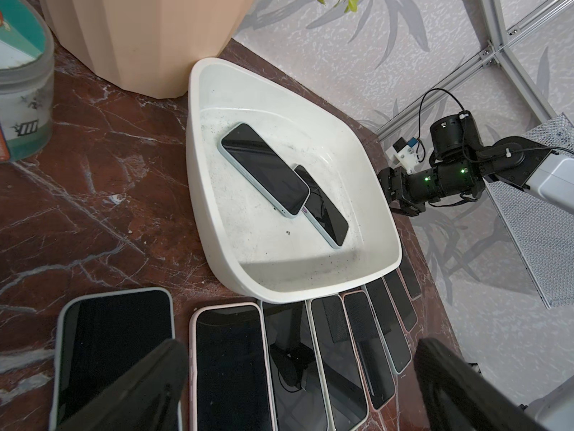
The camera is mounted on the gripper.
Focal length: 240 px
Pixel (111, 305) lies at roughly 19.8 cm from the camera.
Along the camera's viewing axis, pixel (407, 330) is 45.5 cm out.
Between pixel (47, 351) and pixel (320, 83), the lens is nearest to pixel (47, 351).
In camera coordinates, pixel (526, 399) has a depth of 55.3 cm.
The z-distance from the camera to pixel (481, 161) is 36.9 cm.
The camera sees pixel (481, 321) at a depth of 63.0 cm.
